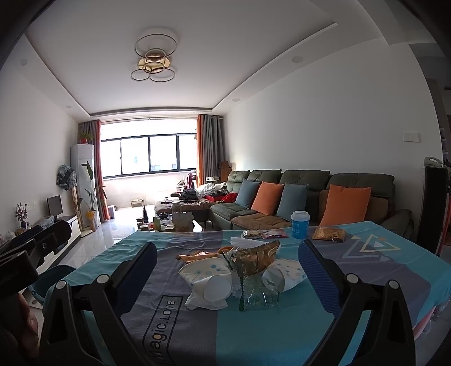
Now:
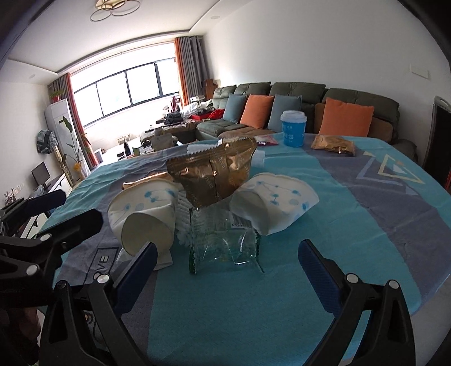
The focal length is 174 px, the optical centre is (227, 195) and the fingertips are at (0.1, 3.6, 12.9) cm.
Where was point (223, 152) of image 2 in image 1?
[263, 248]
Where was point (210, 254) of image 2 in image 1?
[252, 301]
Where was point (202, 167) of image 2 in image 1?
[252, 255]
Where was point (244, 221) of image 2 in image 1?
[271, 283]
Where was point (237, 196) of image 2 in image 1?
[267, 270]
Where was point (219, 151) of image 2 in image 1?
[261, 247]
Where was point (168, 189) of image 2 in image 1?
[225, 265]
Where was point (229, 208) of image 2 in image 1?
[263, 277]
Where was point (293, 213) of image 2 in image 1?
[297, 279]
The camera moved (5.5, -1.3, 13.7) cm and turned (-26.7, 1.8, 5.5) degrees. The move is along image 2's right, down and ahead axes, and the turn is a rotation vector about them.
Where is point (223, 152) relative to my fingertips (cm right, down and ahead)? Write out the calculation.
Same point in image 1: (263, 248)
Lens distortion: too large to triangulate
Depth by eye: about 14.3 cm
Right of the camera = (x - centre x) * depth / focal length = (223 - 227) * 14.3 / 174 = -0.3 cm
Down from the camera = (y - centre y) * depth / focal length = (152 - 195) * 14.3 / 174 = -3.5 cm
Offset = (right, down, depth) - fingertips = (-0.3, -3.5, 14.3) - (0.1, 3.6, 12.9) = (-0.4, -7.1, 1.4) cm
Between the fingers? no
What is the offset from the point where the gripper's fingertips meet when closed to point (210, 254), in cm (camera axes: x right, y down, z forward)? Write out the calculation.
Same point in image 1: (252, 301)
Lens distortion: too large to triangulate
Depth by eye: about 14.8 cm
Right of the camera: about -1.5 cm
Down from the camera: about 5.3 cm
Offset = (right, down, depth) - fingertips = (-1.5, 5.3, 14.8) - (0.1, 3.6, 12.9) = (-1.6, 1.7, 1.9) cm
Between the fingers? no
